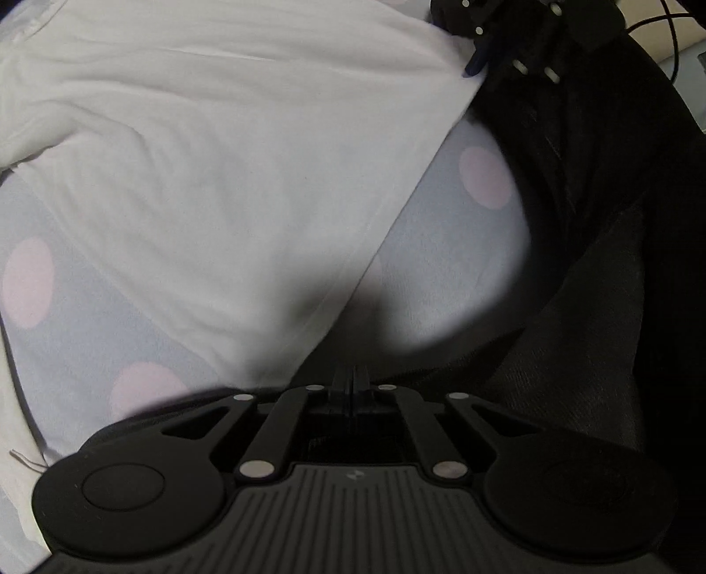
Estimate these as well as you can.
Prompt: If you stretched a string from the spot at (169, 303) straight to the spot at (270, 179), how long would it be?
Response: 119 millimetres

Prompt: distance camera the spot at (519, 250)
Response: 285 millimetres

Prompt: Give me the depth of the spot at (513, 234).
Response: 284 millimetres

